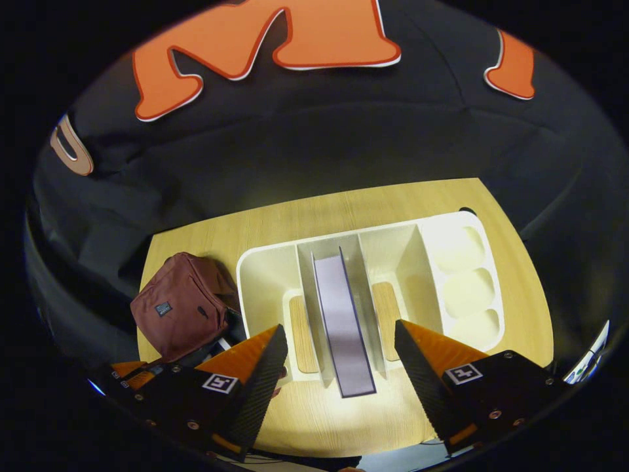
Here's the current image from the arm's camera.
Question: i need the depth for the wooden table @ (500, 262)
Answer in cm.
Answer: 32.3

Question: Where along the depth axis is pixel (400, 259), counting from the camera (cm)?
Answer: 31.9

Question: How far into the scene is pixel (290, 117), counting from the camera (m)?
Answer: 0.259

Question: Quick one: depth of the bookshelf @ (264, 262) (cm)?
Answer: 28.2

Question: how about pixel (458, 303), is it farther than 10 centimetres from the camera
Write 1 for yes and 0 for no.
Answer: 1

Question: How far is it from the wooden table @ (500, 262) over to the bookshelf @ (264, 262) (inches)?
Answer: 18.6

